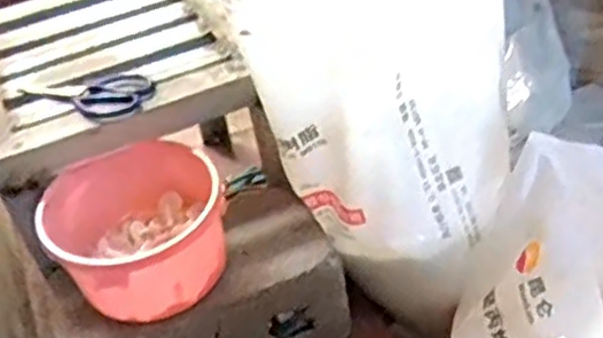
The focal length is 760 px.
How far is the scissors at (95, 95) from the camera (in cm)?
98.7
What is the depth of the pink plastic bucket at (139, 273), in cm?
96.7
